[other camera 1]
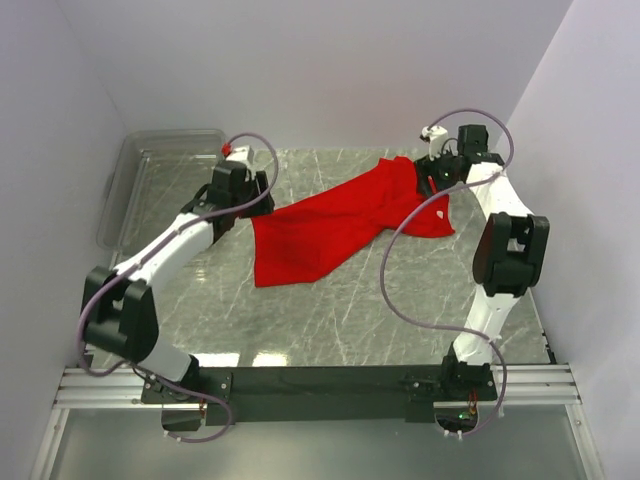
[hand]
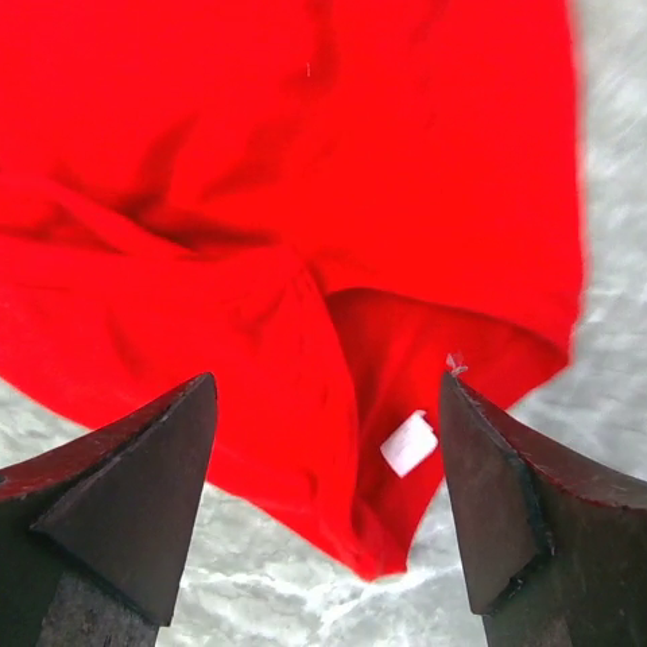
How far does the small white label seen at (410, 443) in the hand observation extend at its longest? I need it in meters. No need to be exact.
0.03 m
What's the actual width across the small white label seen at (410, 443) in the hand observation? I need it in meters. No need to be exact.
0.02 m
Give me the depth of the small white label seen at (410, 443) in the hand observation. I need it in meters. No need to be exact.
0.26 m
